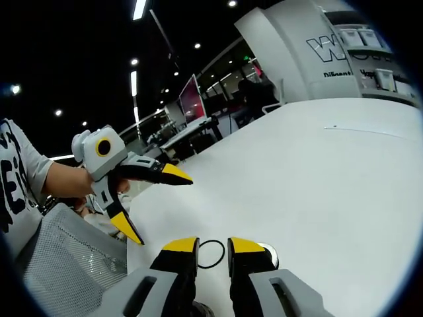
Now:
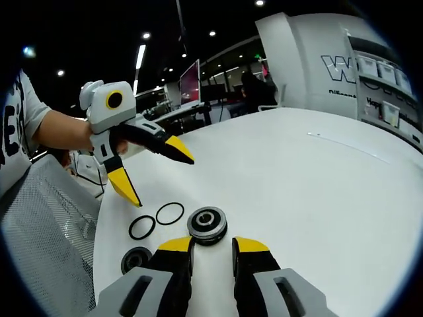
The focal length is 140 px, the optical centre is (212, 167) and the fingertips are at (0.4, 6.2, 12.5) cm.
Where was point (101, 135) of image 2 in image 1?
[100, 181]
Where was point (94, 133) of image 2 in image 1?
[94, 180]
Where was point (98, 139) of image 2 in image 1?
[98, 186]
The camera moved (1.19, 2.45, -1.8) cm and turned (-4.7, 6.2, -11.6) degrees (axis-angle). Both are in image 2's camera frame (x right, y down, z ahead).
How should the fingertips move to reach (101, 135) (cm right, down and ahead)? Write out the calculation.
In image 1: (100, 181)
Lens distortion: too large to triangulate
Estimated depth ≈ 14.9 cm
Right of the camera ≈ -15.9 cm
Down from the camera ≈ -4.7 cm
From the fingertips = (right, down, depth) − fingertips = (-15.9, -4.7, 14.9) − (0.4, 6.2, 12.5) = (-16.3, -10.9, 2.4) cm
If I closed now, would that point be between the fingertips? no
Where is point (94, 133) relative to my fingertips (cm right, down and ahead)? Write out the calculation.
In image 1: (94, 180)
Lens distortion: too large to triangulate
Estimated depth ≈ 14.3 cm
Right of the camera ≈ -16.9 cm
Down from the camera ≈ -5.0 cm
From the fingertips = (right, down, depth) − fingertips = (-16.9, -5.0, 14.3) − (0.4, 6.2, 12.5) = (-17.3, -11.2, 1.8) cm
If I closed now, would that point be between the fingertips? no
